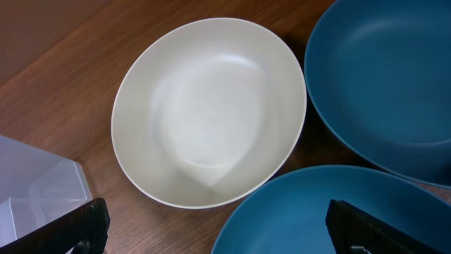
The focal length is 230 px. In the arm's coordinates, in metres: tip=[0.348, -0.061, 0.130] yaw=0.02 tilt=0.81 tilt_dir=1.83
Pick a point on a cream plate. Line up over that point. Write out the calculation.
Cream plate: pixel (208, 112)
Spot straight below the gripper: (254, 210)
Error right in the image ~ -0.055 m
Error up in the image ~ 0.109 m
Image right, in the arm's axes = (cos(yaw), sin(yaw)) = (cos(0.02), sin(0.02)) = (1.000, 0.020)
Image up, in the arm's axes = (-sin(yaw), cos(yaw)) = (-0.020, 1.000)
Move = error right * image right + error up * image up = -0.055 * (1.000, 0.020) + 0.109 * (-0.020, 1.000) = (-0.057, 0.108) m
Goal = tip + move = (0.348, -0.061) + (-0.057, 0.108) = (0.291, 0.047) m
Distance to move = sqrt((-0.057)**2 + 0.108**2) = 0.122 m
Lined up already (within 0.02 m)? 0.122 >= 0.02, so no
